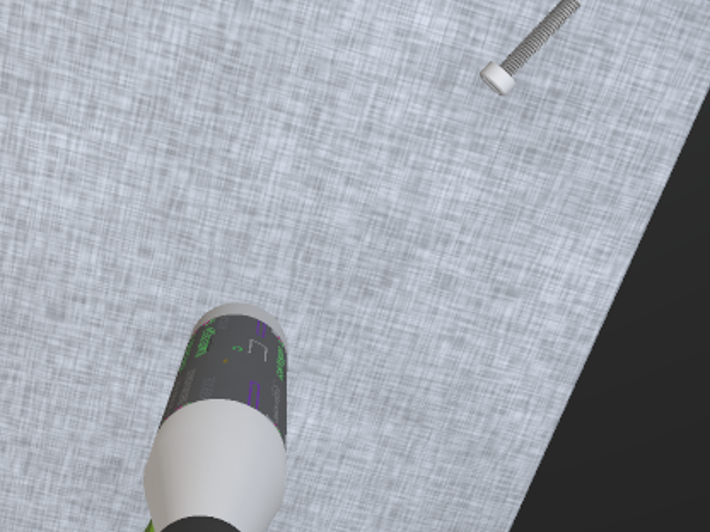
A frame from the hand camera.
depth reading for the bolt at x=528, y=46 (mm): 286
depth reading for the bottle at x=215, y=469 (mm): 207
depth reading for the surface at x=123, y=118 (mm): 289
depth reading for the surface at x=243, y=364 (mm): 264
